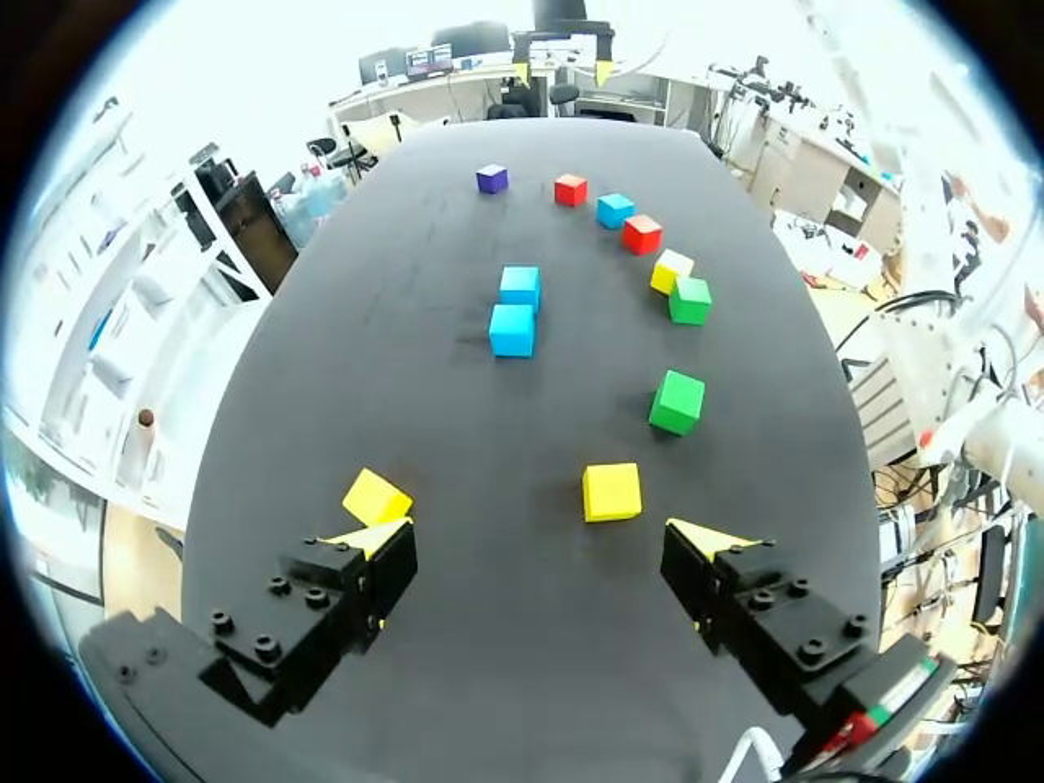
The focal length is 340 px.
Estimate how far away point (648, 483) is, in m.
0.221
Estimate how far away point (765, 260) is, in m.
0.337
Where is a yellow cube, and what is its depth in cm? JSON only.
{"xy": [610, 485], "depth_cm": 19.3}
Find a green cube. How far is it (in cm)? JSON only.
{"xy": [679, 395], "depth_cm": 21.9}
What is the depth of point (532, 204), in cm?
38.5
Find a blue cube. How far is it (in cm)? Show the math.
Location: (513, 325)
Endpoints: (511, 304), (511, 356)
Size in pixels = 356 - 304 = 52 px
Actual size ≈ 4.1 cm
Distance = focal length × actual size / size in pixels = 340 × 4.1 / 52 = 26.8 cm
